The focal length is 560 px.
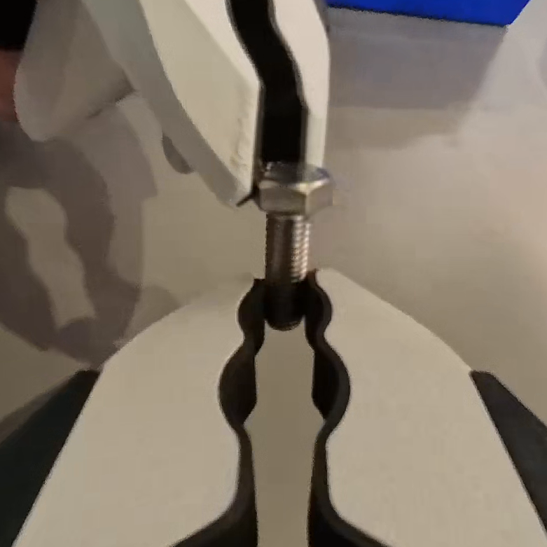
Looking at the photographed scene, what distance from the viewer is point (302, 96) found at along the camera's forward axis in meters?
0.128

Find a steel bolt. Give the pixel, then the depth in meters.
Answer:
(284,251), 0.121 meters

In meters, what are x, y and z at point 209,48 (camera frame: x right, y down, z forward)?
(-0.012, -0.040, 0.108)

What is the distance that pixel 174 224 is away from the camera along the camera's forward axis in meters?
0.235

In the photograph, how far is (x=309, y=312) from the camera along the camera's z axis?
0.388ft

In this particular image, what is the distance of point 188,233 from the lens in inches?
9.25

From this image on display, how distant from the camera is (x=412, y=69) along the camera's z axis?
355 millimetres

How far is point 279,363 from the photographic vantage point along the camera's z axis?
0.209m

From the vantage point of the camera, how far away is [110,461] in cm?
7.6

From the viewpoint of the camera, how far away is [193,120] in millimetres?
108
